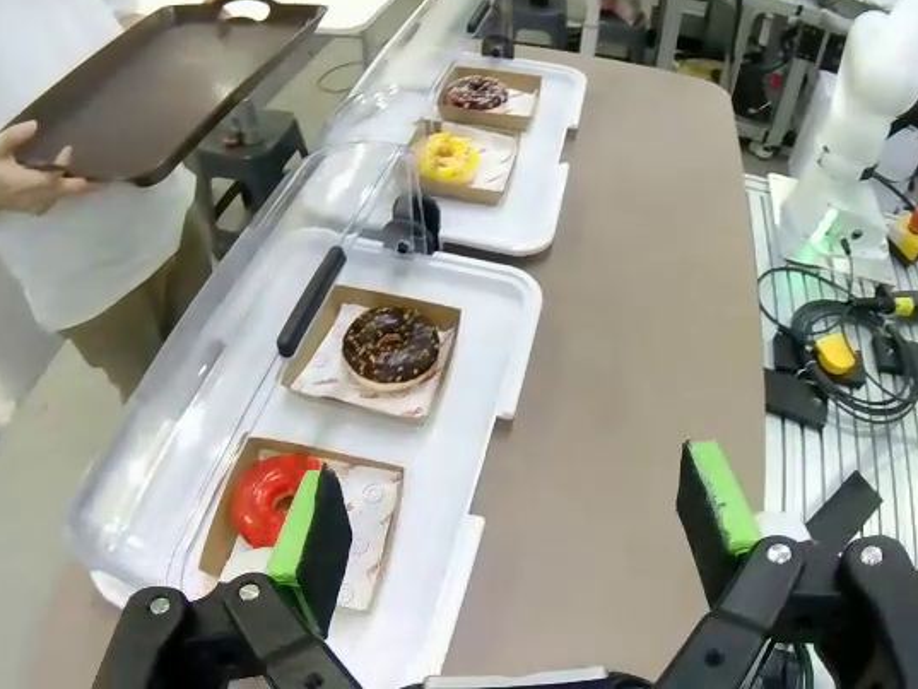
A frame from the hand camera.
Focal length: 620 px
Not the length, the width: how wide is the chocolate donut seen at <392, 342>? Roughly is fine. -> 4 inches
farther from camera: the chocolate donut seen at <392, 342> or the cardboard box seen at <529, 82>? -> the cardboard box
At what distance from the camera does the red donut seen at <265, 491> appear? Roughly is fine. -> 18 inches
